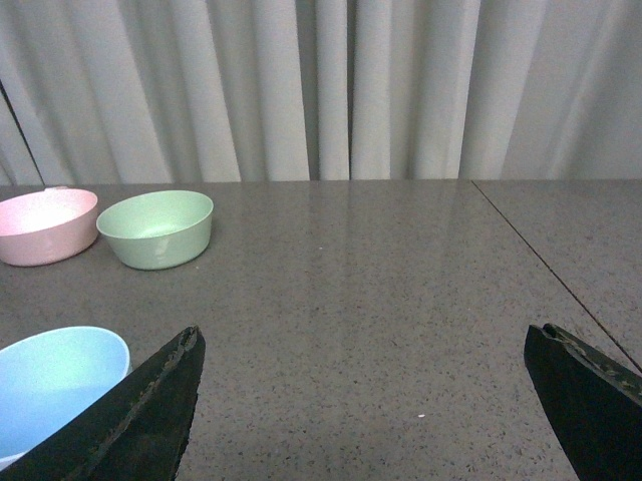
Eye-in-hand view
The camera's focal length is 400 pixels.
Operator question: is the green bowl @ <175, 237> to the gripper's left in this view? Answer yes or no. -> yes
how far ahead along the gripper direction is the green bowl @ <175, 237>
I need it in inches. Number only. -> 10.2
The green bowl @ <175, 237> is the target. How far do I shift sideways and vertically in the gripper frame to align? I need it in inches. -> left 5.9, then down 4.6
